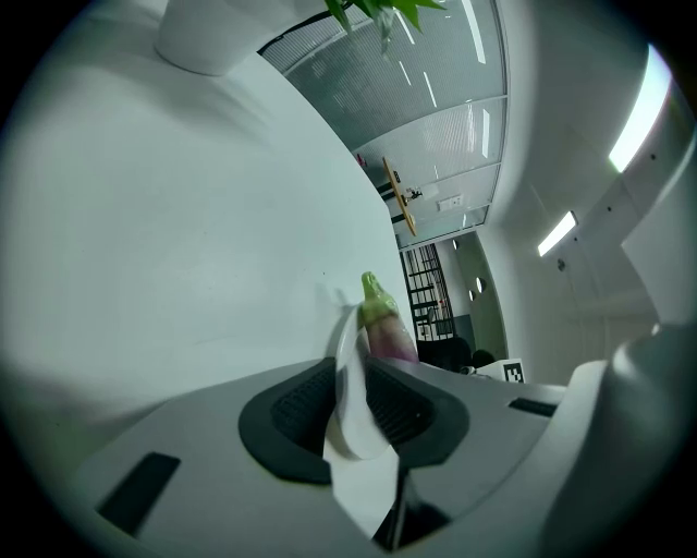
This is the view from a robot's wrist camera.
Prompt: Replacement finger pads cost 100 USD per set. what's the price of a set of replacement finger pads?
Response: A set of replacement finger pads costs 100 USD.

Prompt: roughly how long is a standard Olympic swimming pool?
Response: An Olympic swimming pool is 50 metres long.

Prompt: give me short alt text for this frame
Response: Fisheye wrist-camera view of a gripper at a white table, with a green-and-purple vegetable-like item ahead and a glass-walled office behind.

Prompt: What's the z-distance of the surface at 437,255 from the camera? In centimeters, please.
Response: In this image, the depth of the surface at 437,255 is roughly 393 centimeters.

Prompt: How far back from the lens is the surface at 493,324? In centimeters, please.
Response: In this image, the depth of the surface at 493,324 is roughly 341 centimeters.

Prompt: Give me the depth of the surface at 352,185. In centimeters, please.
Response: From where the picture was taken, the surface at 352,185 is about 25 centimeters away.

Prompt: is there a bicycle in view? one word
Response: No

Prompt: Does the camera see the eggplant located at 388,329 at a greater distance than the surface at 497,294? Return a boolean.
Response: false

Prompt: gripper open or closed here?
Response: It looks mostly closed, with its fingers around a white object.

